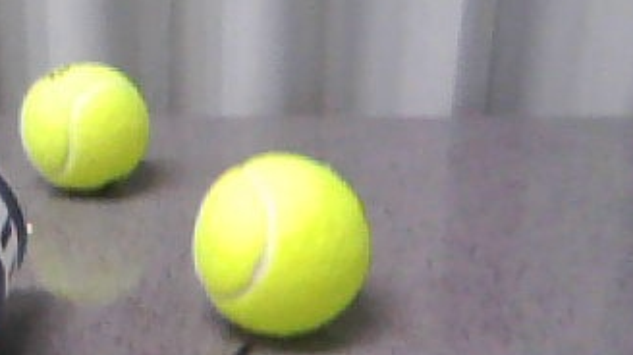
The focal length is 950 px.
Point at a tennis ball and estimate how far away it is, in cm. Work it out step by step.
Position in the image: (280, 238)
Edge pixels: (281, 153), (281, 334)
Apparent size = 334 - 153 = 181 px
Actual size ≈ 6.7 cm
Distance from the camera = focal length * actual size / apparent size = 950 * 6.7 / 181 = 35.2 cm
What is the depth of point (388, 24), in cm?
66.3
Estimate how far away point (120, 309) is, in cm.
38.3
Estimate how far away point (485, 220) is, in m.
0.48
